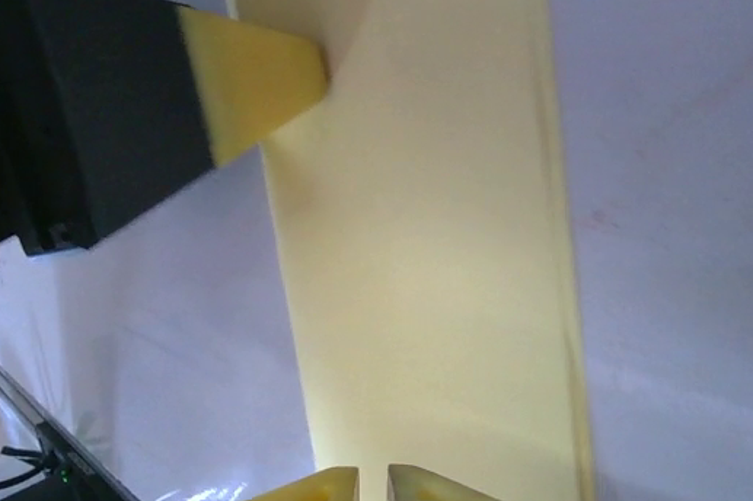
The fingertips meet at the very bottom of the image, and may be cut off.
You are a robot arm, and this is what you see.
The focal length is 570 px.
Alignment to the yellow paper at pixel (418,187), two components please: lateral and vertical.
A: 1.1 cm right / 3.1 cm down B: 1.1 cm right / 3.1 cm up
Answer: B
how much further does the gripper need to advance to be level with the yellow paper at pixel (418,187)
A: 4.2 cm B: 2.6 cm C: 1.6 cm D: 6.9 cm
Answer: D
